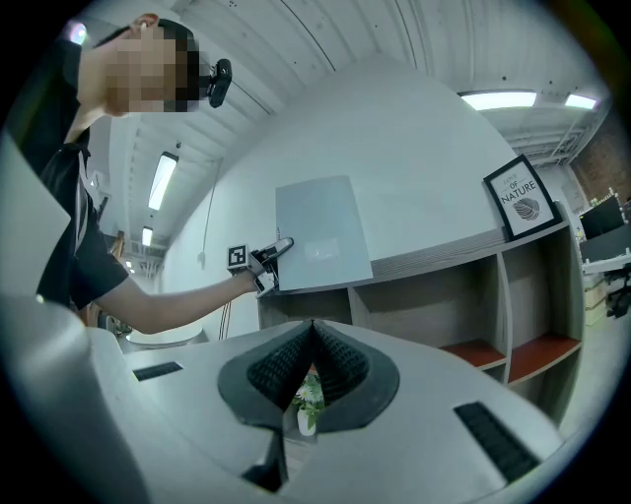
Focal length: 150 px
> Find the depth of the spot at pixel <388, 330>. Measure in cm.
about 35.8 cm
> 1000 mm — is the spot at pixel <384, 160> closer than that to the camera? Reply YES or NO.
YES
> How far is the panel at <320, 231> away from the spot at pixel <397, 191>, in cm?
about 28.3 cm
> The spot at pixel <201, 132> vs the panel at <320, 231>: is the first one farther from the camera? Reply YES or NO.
YES
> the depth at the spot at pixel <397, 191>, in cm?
about 42.0 cm
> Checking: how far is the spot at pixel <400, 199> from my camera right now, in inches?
about 16.2 in
